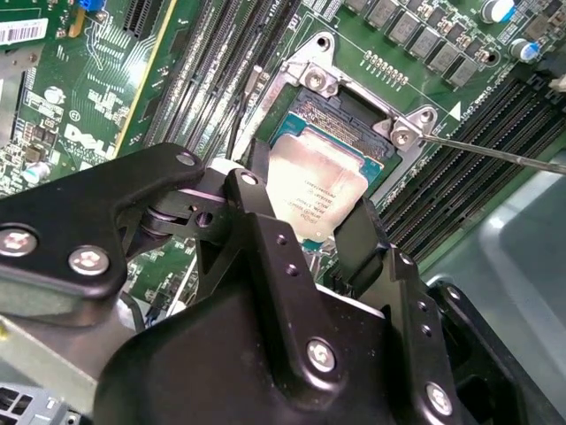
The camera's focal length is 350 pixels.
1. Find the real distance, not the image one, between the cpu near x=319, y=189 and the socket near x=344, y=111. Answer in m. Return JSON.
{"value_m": 0.039}
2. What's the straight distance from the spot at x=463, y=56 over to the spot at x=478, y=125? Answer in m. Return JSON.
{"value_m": 0.032}
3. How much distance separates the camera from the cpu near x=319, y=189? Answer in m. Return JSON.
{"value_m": 0.146}
